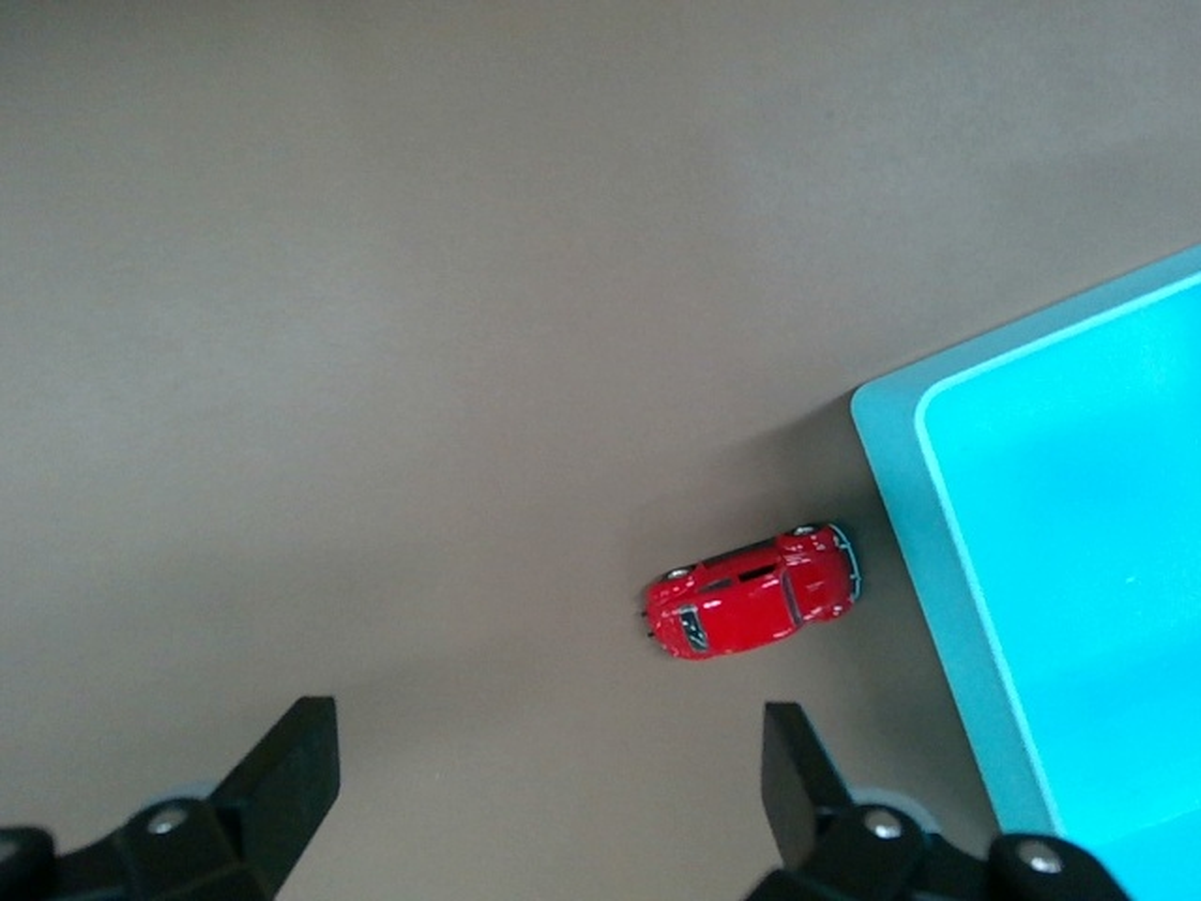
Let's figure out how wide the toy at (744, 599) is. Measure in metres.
0.048 m
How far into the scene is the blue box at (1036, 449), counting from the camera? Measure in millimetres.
379 mm
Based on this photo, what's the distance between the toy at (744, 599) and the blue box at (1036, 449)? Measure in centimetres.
17.6 cm
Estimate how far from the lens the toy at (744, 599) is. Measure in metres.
0.358 m
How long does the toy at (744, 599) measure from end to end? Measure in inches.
4.4 in
